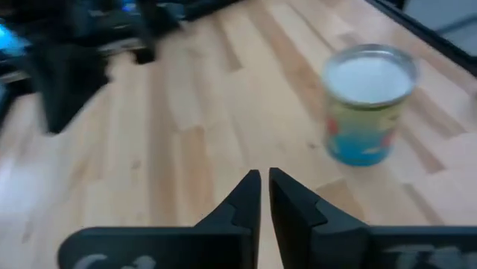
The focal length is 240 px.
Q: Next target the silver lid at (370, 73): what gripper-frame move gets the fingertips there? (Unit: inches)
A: 3.6 inches right, 1.5 inches up, 3.9 inches forward
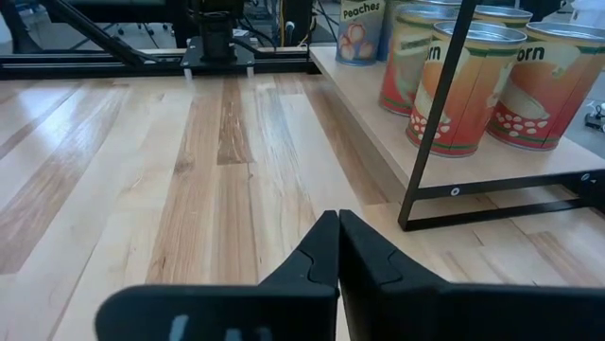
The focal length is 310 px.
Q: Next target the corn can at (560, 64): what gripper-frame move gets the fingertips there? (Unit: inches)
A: 7.7 inches right, 2.0 inches up, 6.6 inches forward
